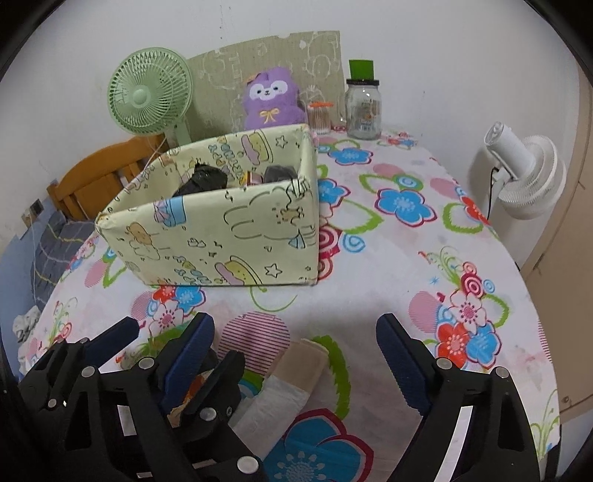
Input: What's the depth of the spot at column 202, row 415 in this frame?
1. 12mm 2. 21mm 3. 69mm 4. 38mm
Output: 3. 69mm
Input: Which is nearer in depth, the spot at column 293, row 138 or the spot at column 209, row 227?
1. the spot at column 209, row 227 2. the spot at column 293, row 138
Output: 1. the spot at column 209, row 227
Input: How far does the camera sit from the spot at column 115, row 263?
1. 151mm 2. 258mm
Output: 2. 258mm
